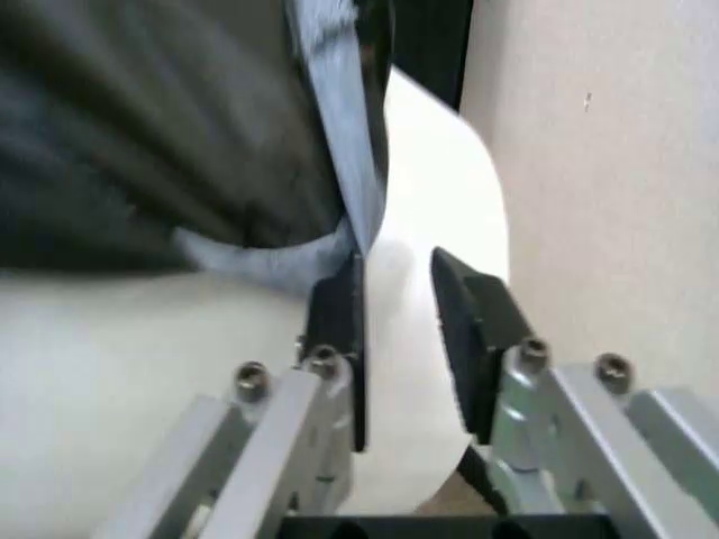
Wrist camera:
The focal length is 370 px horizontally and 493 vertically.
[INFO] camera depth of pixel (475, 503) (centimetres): 54
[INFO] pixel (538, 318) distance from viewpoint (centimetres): 36
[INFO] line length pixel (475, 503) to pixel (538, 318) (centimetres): 29
